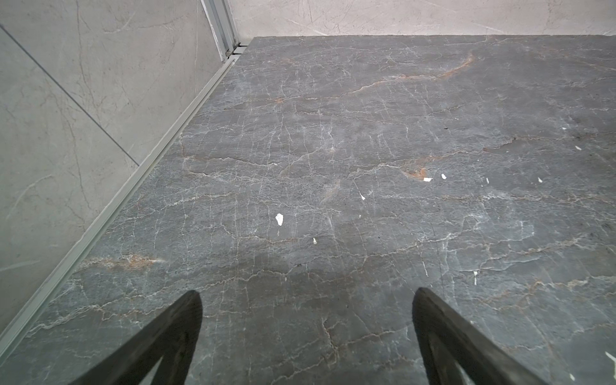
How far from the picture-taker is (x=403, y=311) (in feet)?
0.441

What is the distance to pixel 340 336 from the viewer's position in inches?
5.13

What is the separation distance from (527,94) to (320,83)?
236mm

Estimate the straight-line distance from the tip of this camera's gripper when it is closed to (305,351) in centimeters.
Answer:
5.4

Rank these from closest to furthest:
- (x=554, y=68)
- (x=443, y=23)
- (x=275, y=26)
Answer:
1. (x=554, y=68)
2. (x=443, y=23)
3. (x=275, y=26)

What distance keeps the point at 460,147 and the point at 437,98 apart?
0.251 feet

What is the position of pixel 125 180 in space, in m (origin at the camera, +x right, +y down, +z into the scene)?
(-0.229, -0.004, 0.271)

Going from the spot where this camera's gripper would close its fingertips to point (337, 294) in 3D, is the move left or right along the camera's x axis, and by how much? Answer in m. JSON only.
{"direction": "right", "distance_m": 0.020}

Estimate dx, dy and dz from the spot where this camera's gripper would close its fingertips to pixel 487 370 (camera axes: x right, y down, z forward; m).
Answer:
(0.049, -0.004, -0.036)

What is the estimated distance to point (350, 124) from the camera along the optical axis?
0.240 metres

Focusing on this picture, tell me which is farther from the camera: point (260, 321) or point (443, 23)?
point (443, 23)

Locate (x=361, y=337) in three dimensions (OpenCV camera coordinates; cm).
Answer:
(3.2, 8.5, 12.9)

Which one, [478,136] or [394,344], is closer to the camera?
[394,344]

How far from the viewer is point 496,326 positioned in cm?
12.6

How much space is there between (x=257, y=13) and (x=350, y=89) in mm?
255

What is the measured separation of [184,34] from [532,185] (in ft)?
1.501

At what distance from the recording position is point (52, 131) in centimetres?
20.7

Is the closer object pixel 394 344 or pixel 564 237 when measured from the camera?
pixel 394 344

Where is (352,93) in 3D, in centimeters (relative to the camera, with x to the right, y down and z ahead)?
(5.6, -10.7, 27.4)

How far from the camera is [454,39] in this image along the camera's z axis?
333mm

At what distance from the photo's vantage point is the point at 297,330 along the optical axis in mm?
134

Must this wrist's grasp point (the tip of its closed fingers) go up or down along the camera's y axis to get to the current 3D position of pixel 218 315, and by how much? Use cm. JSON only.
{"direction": "down", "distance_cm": 3.0}

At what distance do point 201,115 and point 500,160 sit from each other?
33.4cm

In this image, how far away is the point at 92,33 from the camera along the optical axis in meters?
0.227

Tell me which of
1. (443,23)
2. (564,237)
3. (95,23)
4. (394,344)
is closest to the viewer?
(394,344)

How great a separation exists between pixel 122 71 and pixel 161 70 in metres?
0.053

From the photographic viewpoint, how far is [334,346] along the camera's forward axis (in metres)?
0.128
